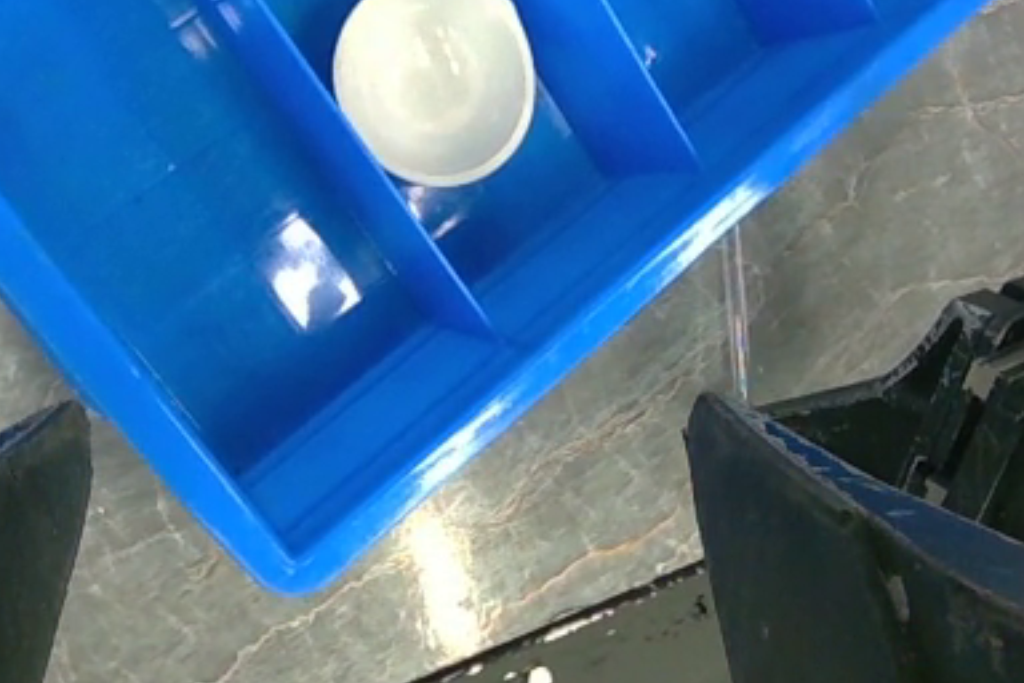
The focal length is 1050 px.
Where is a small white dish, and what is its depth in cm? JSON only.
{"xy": [433, 54], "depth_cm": 32.4}
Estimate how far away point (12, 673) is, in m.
0.118
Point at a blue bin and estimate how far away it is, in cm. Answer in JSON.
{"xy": [78, 30], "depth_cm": 30.8}
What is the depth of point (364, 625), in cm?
35.3
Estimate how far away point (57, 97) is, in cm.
30.7
